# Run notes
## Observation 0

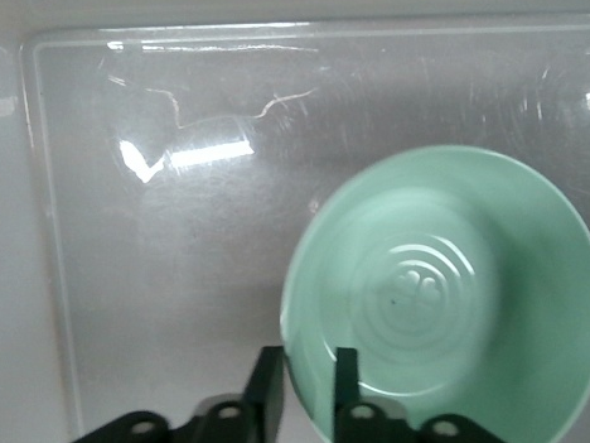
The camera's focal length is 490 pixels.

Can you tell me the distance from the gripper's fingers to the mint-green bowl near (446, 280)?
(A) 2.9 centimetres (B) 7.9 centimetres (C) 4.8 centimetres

B

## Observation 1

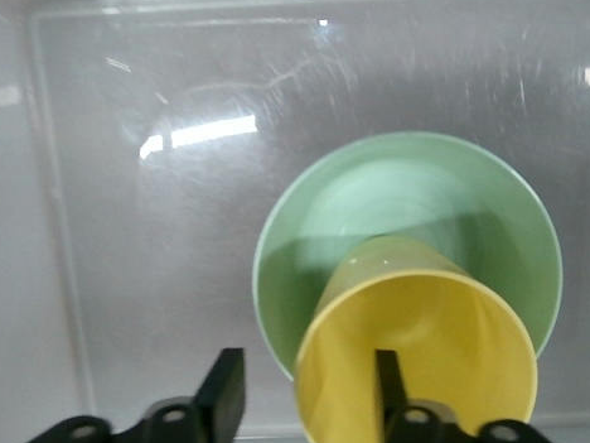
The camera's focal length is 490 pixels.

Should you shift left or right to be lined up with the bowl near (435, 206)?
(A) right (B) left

A

